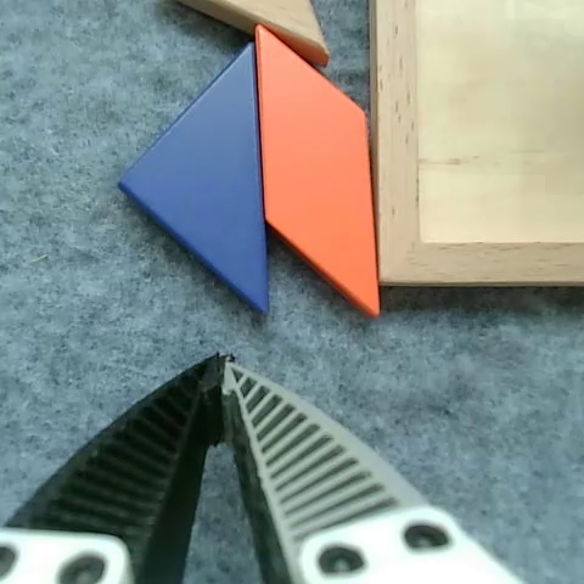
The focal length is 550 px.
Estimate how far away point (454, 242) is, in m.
0.13
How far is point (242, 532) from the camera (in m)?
0.13
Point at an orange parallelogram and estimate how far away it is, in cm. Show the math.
Pixel: (316, 183)
Edges: (261, 175), (369, 167)
Span in the image = √((369 - 261)² + (175 - 167)²) = 108 px
Actual span ≈ 2.5 cm
Distance = focal length × actual span / span in the image = 550 × 2.5 / 108 = 12.7 cm
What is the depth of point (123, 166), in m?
0.14
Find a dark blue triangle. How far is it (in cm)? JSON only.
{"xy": [211, 195], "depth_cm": 12.7}
